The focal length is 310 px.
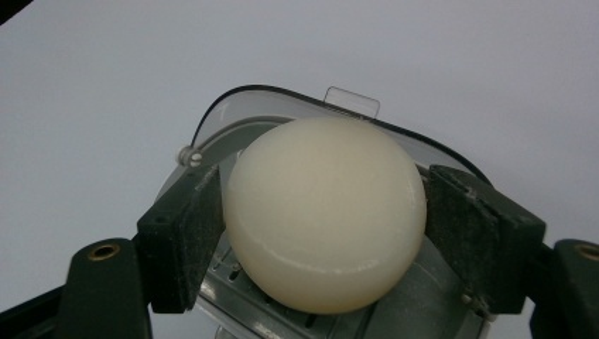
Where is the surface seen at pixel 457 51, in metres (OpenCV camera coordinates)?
(0.100, -0.075, 0.194)

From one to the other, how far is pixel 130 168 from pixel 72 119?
0.080 m

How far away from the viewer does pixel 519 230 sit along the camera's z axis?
6.4cm

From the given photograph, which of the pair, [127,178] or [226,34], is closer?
[127,178]

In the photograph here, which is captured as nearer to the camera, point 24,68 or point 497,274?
point 497,274

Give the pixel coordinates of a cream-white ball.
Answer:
(325, 212)

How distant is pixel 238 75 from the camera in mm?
219

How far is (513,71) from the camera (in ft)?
0.588

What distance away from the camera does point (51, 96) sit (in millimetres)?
250

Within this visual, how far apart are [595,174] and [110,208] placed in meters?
0.262

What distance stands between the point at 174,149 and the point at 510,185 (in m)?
0.193

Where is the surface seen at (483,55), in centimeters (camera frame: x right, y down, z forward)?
(11.4, -7.0, 18.8)

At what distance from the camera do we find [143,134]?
21.1 centimetres

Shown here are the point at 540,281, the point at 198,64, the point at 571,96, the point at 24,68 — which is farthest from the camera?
the point at 24,68

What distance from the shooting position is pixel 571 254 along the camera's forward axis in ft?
0.200

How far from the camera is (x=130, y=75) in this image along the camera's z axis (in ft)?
0.795

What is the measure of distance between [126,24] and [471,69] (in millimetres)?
286

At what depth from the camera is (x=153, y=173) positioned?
7.63 inches
